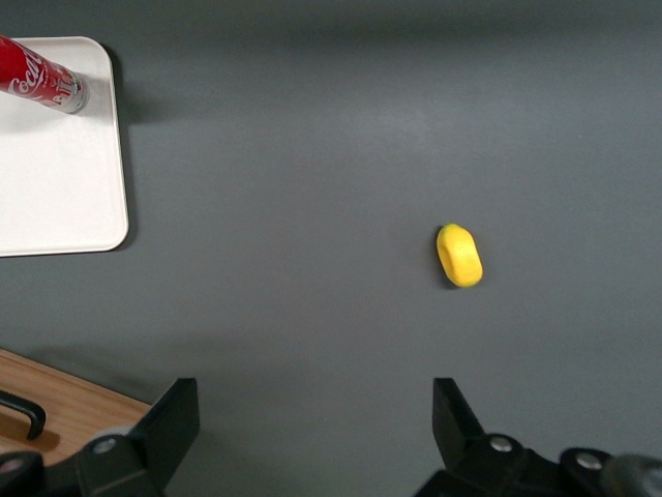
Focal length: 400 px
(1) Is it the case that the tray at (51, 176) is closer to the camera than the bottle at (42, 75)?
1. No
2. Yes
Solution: 1. No
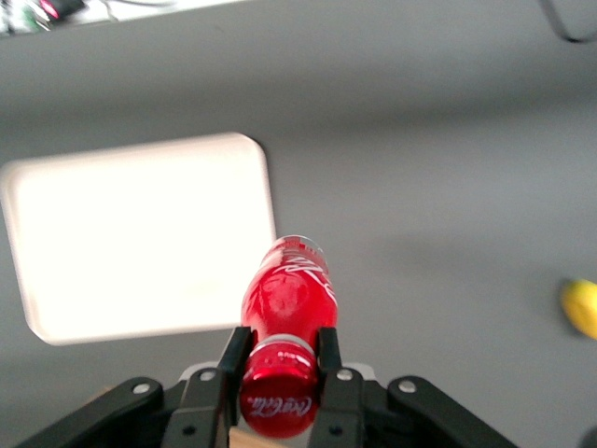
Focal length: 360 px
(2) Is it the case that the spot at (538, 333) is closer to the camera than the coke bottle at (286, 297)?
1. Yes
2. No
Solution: 2. No
